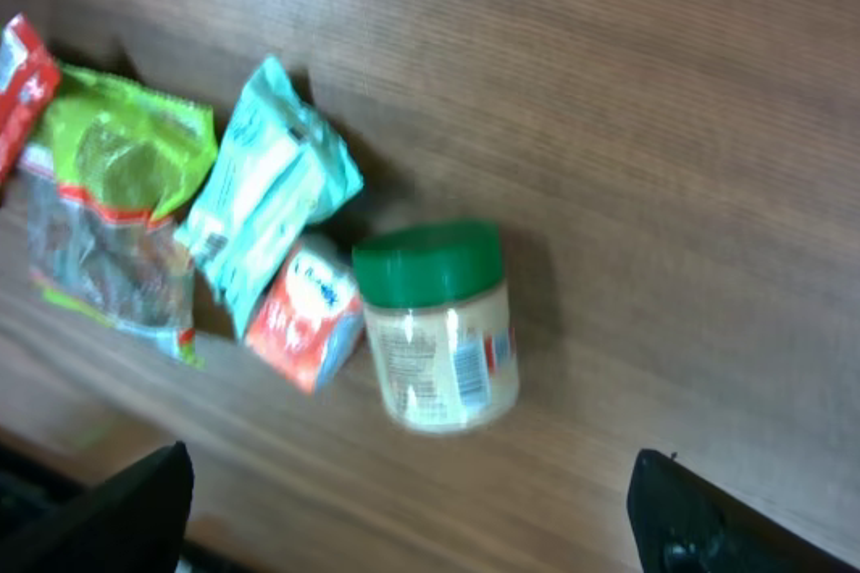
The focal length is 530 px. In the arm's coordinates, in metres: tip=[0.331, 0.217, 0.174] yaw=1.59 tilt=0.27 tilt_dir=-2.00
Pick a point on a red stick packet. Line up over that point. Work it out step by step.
Red stick packet: pixel (21, 81)
Going straight down, the gripper lands at: (486, 272)
Error right in the picture ≈ -0.240 m
Error up in the picture ≈ 0.078 m
Picture right, in the arm's axes = (cos(yaw), sin(yaw)) = (cos(1.59), sin(1.59)) = (-0.019, 1.000)
Picture up, in the arm's axes = (-sin(yaw), cos(yaw)) = (-1.000, -0.019)
Move = error right × picture right + error up × picture up = -0.240 × (-0.019, 1.000) + 0.078 × (-1.000, -0.019) = (-0.073, -0.241) m
New position = tip + move = (0.331, 0.217) + (-0.073, -0.241) = (0.258, -0.024) m
Distance to move = √((-0.073)² + (-0.241)²) = 0.252 m
Already lined up (within 0.02 m)? 0.252 ≥ 0.02, so no
